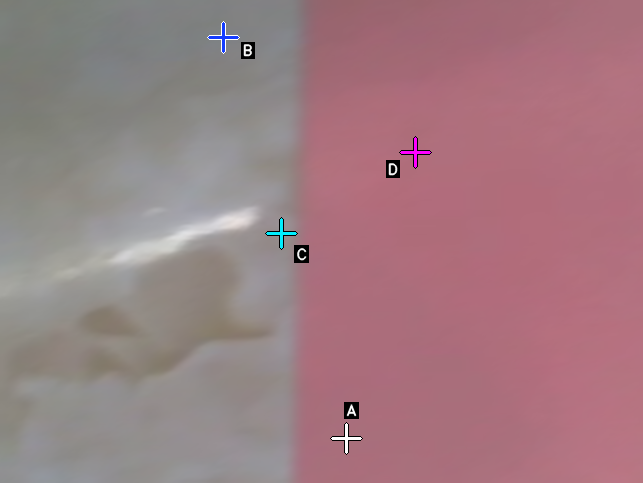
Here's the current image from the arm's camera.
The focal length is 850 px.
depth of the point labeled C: 20.8 centimeters
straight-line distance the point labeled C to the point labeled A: 5.5 centimeters
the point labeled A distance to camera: 21.4 centimeters
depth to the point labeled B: 20.3 centimeters
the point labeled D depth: 20.6 centimeters
